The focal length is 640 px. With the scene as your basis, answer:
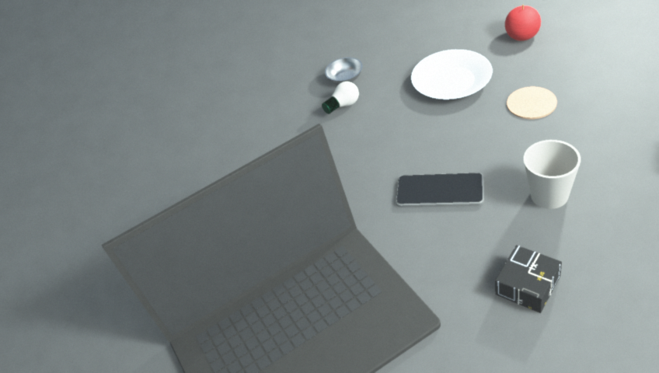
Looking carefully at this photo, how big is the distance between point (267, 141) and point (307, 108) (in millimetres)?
114

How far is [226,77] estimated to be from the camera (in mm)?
1433

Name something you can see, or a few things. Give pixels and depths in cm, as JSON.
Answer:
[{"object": "box", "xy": [528, 278], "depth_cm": 88.2}, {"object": "plate", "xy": [451, 74], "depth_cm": 127.2}, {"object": "phone", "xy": [440, 189], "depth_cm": 106.3}, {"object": "coaster", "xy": [531, 102], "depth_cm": 116.9}]

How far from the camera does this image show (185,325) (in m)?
0.960

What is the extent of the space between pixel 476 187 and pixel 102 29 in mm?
1147

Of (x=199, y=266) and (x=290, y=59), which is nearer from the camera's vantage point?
(x=199, y=266)

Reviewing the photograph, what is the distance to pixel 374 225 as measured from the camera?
105.0 cm

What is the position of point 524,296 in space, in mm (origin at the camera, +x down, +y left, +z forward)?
(150, -266, 875)

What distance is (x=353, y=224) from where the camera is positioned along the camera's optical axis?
1033 mm

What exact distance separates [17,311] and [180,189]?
34.5cm

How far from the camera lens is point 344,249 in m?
1.013

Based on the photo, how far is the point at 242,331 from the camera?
3.103 ft

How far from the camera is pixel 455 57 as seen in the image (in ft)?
4.237

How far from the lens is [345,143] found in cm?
120.2

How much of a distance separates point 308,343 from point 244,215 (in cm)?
20.3

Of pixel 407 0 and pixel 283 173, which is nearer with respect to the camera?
pixel 283 173

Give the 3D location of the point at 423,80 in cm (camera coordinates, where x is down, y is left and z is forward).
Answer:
(-20.9, -18.6, 126.8)

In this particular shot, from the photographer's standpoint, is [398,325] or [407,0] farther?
[407,0]
